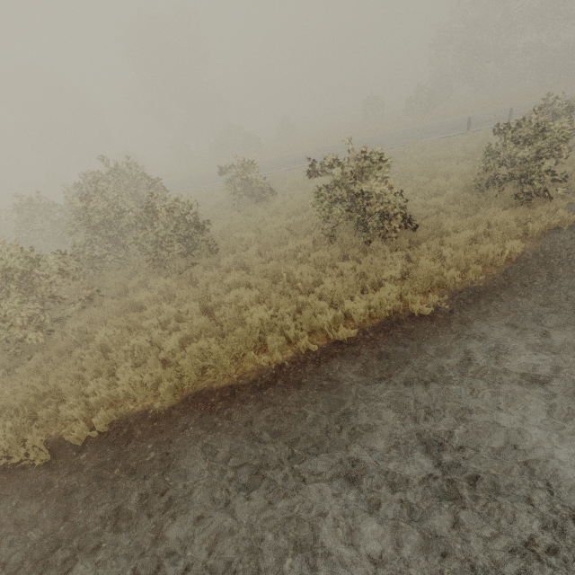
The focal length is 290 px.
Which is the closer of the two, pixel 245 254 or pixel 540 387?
pixel 540 387

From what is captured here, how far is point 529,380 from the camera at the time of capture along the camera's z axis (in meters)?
4.50

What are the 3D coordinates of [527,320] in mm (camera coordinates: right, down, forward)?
(4558, 622, 5453)

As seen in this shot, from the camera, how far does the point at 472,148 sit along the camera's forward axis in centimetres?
1520

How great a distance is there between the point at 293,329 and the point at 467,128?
67.8 ft

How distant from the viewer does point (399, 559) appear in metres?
3.15

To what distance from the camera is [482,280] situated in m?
6.62

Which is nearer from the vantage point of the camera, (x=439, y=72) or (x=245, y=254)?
(x=245, y=254)

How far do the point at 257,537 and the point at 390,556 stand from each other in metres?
1.55

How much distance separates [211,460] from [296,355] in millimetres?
2337

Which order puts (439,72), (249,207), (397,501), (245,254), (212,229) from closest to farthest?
(397,501) < (245,254) < (212,229) < (249,207) < (439,72)

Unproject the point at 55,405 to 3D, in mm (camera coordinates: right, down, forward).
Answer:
(-4724, 2403, 5848)

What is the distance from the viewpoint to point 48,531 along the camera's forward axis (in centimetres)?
405

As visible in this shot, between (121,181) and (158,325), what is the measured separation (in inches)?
324

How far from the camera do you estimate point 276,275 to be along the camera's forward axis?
8.13m

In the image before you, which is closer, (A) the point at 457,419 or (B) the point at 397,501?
(B) the point at 397,501

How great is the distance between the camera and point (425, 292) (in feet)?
21.9

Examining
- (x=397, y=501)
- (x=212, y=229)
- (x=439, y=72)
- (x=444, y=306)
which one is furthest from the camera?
(x=439, y=72)

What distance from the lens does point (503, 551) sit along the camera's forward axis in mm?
3051

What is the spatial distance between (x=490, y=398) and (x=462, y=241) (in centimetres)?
418
